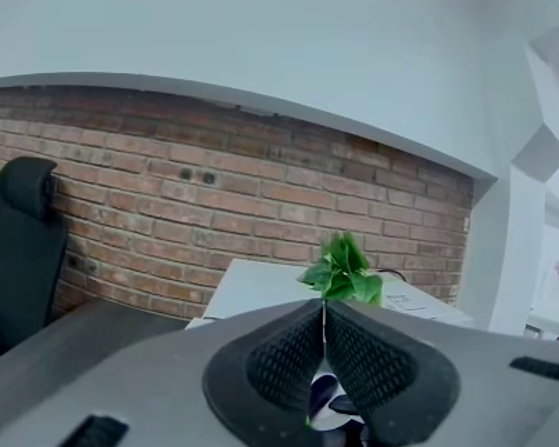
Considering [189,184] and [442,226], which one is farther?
[442,226]

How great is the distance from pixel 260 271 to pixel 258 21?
669 millimetres

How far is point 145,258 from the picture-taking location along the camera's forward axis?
1.989 feet

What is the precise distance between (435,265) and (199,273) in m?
0.88

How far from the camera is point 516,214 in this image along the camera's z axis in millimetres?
511

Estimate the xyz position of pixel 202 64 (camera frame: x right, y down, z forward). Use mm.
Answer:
(-218, -399, 447)

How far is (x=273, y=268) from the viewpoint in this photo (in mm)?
472

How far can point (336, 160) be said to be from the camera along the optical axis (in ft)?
2.09

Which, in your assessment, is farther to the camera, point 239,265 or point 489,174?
point 489,174

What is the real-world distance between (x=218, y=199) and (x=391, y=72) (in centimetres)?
66.4

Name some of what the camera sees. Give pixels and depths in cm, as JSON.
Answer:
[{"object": "plant", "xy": [344, 269], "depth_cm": 34.0}]

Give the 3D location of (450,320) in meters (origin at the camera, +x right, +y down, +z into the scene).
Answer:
(0.269, 0.171, 0.257)

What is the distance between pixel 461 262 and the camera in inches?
28.25

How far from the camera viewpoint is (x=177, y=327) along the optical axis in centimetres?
57.9

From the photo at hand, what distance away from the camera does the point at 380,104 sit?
0.49 metres

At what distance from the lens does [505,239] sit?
0.52 meters

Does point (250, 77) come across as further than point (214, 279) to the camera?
No

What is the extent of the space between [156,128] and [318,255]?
64.2cm
